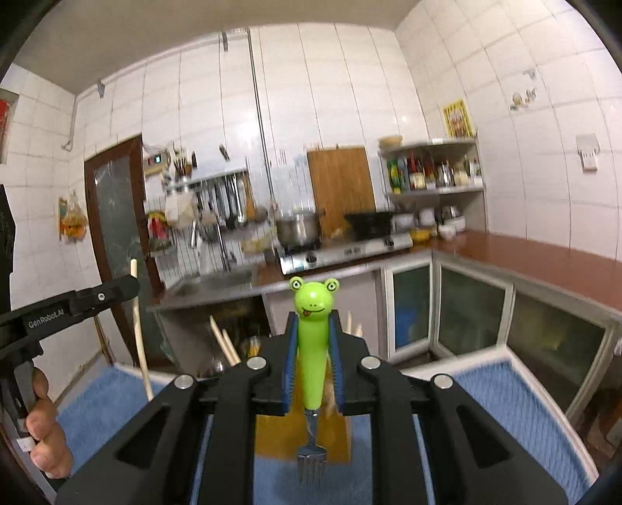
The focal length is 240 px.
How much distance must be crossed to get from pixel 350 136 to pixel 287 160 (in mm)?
506

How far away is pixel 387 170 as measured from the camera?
5.471ft

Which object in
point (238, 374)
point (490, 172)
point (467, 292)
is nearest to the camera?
point (238, 374)

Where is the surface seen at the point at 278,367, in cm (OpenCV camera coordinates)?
(-1.2, 4.1, 8.0)

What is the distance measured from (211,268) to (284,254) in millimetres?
629

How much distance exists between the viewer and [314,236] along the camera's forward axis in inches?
49.74

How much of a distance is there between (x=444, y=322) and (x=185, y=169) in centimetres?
186.6

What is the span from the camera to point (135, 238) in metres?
1.46

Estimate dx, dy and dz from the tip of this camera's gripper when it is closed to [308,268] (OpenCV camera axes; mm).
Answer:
(-12, 24, 1011)

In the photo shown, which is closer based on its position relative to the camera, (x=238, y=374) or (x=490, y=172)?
(x=238, y=374)

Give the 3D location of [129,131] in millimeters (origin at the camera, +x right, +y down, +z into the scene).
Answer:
(-1416, -962, 1270)

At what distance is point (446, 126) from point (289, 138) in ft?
3.96

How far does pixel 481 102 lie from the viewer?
1011 mm

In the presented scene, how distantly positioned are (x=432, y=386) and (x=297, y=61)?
204.1 cm

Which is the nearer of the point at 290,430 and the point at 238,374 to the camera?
the point at 238,374

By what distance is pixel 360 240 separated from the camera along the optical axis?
4.230 ft

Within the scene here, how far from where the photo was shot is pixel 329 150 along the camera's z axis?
155.5cm

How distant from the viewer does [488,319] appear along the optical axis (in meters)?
0.83

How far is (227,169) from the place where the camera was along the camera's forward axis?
1422mm

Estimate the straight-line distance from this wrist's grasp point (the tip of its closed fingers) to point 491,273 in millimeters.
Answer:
976

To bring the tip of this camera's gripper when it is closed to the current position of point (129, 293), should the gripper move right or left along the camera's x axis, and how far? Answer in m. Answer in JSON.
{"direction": "left", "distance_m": 0.138}

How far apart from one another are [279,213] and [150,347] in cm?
162.3

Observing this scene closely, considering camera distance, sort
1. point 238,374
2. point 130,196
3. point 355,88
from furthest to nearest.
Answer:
point 355,88, point 130,196, point 238,374

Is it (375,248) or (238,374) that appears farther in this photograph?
(375,248)

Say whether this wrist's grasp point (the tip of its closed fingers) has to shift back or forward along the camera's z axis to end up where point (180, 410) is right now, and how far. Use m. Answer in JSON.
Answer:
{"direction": "back", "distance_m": 0.077}

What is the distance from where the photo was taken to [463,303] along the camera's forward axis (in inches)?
39.92

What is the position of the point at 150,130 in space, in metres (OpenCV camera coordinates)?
(-1.204, -0.936, 1.308)
